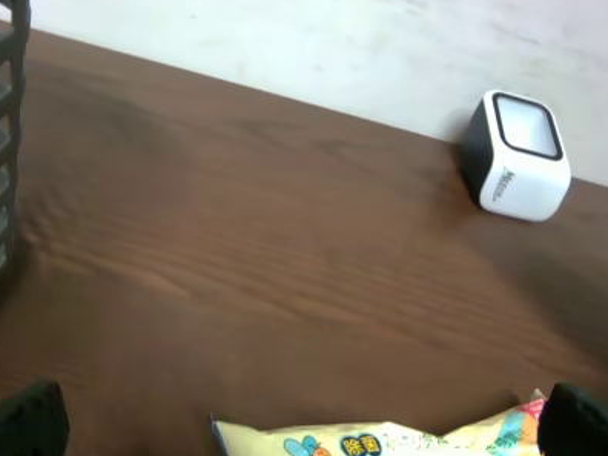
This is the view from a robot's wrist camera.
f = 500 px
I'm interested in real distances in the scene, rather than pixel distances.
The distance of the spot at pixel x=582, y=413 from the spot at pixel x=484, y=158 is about 449 millimeters.
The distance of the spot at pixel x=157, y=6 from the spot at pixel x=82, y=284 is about 358 millimeters.
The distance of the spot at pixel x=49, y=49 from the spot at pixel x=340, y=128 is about 313 millimeters.
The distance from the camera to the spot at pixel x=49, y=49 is 509 millimeters.
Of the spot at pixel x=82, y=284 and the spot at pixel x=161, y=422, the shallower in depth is the spot at pixel x=161, y=422.
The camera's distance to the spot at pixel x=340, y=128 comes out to 552 millimeters.
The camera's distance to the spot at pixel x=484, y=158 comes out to 498 millimeters.
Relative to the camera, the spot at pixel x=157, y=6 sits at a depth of 527 millimeters.
